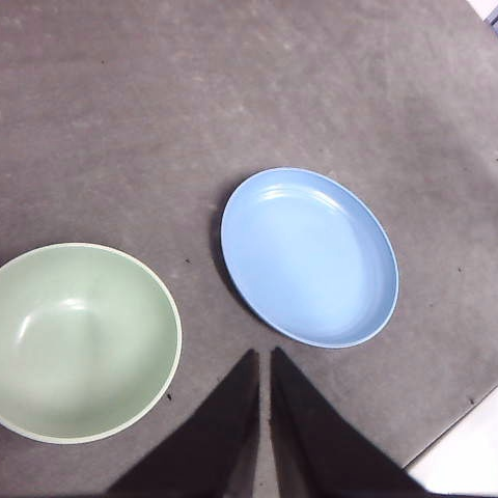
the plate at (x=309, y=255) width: 0.200 meters.
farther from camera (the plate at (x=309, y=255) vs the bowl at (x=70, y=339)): The plate.
